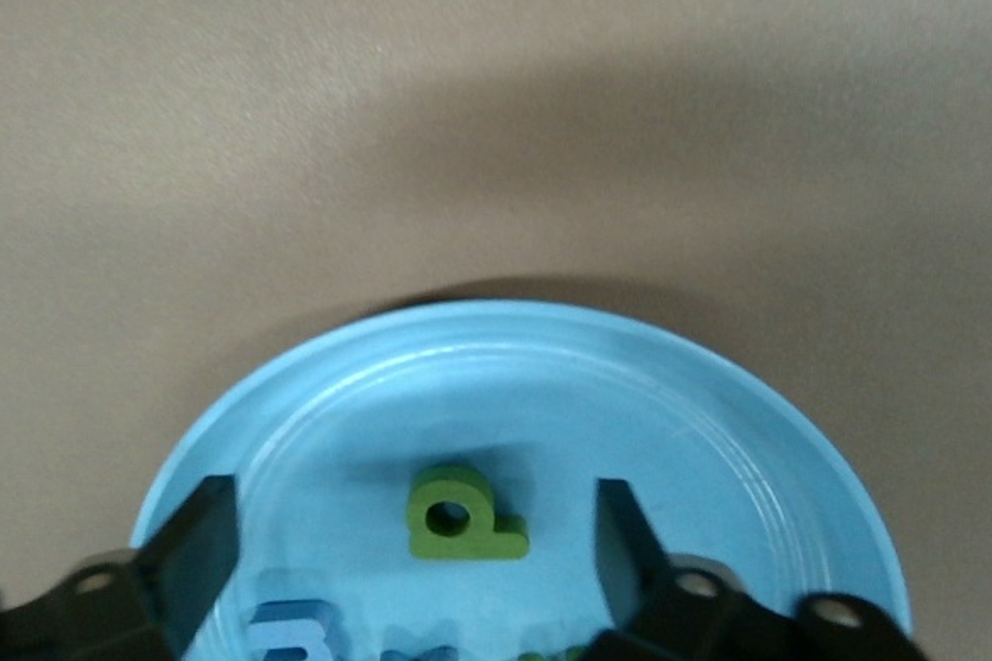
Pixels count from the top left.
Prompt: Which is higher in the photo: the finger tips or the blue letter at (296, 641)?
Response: the finger tips

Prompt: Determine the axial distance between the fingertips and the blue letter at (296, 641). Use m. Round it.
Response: about 0.02 metres

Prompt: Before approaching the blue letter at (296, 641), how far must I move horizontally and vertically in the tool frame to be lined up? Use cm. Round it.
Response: 4 centimetres left / 5 centimetres down

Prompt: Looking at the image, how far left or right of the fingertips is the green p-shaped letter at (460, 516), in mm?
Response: 11 millimetres right

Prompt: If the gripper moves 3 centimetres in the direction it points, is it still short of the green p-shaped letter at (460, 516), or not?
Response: no

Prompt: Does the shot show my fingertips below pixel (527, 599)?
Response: no

